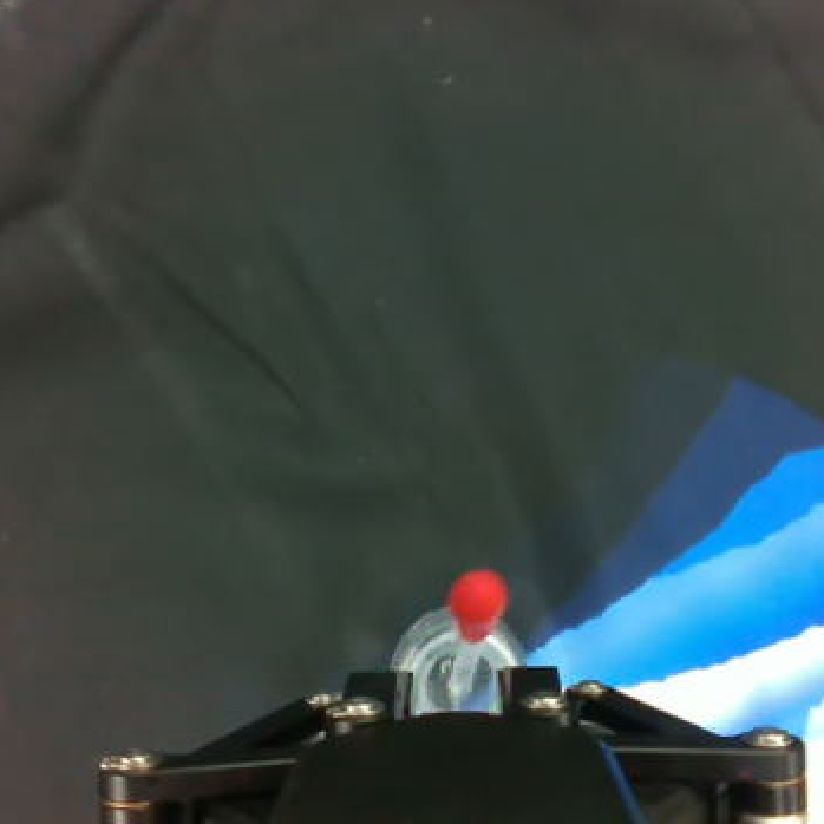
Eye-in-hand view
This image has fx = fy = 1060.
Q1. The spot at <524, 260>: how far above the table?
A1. Its height is 0.0 inches.

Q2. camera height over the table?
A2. It's 16.3 inches up.

